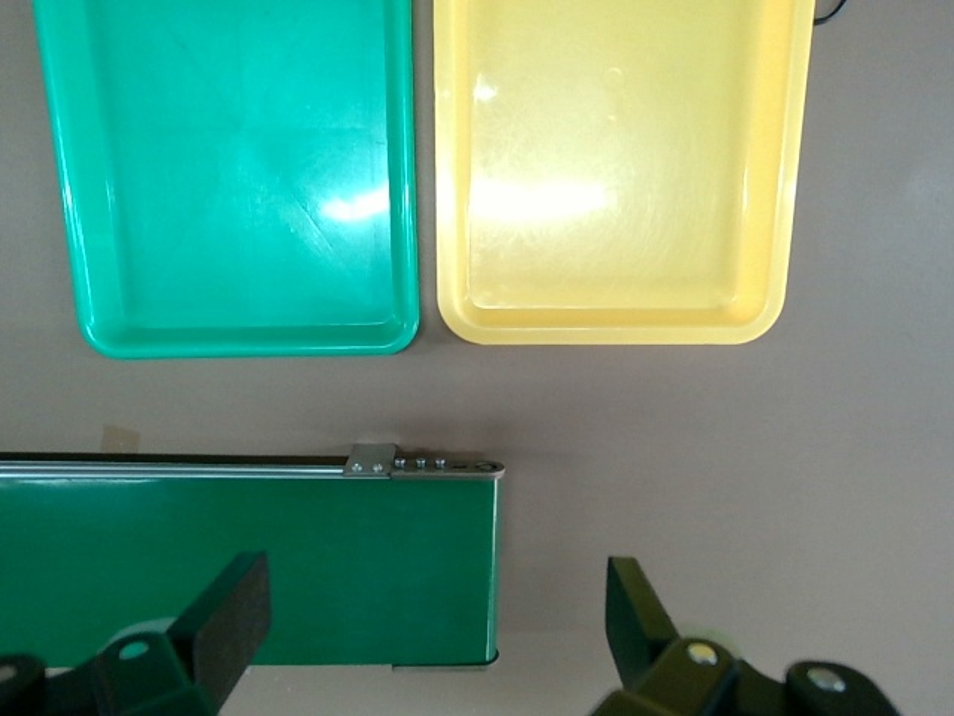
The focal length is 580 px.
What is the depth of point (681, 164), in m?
0.444
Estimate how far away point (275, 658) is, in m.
0.427
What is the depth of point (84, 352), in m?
0.452
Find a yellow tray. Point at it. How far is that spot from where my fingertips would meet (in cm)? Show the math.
Where the fingertips would meet: at (442, 570), depth ≈ 16.4 cm
Yellow tray: at (620, 134), depth ≈ 43.9 cm
Forward = object depth − fingertip depth = 43.9 − 16.4 = 27.5 cm
Right of the fingertips ≈ 11.8 cm
Down from the fingertips ≈ -23.2 cm
Straight-line distance = √(forward² + right² + down²) = √(27.5² + 11.8² + (-23.2)²) = 37.9 cm
